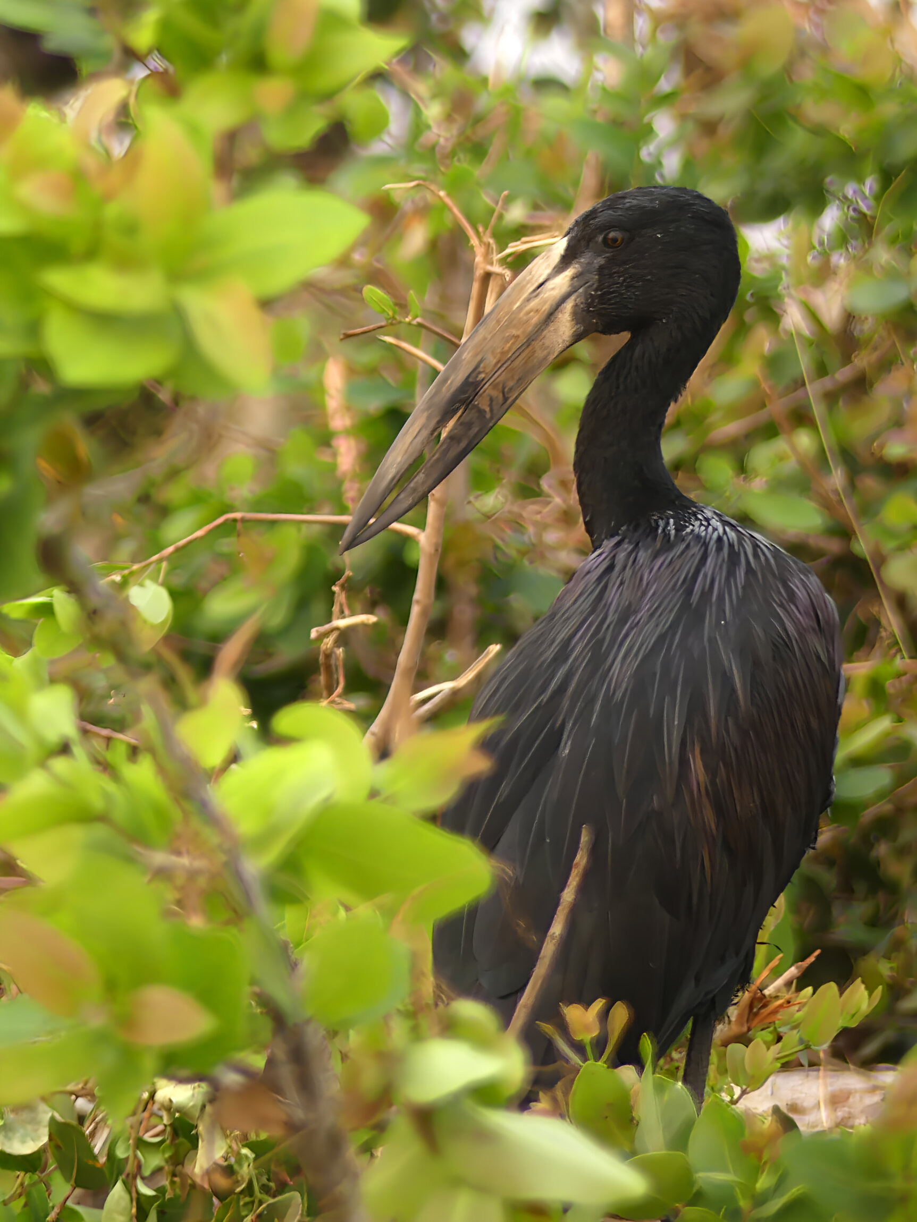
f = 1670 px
**What depth does the camera see the dry stick at pixel [429, 543] at? Roughly is fine.**
The dry stick at pixel [429, 543] sits 69 cm from the camera.

**Actual length of the dry stick at pixel [429, 543], please. Roughly is fine.**
End to end, the dry stick at pixel [429, 543] spans about 21 cm.

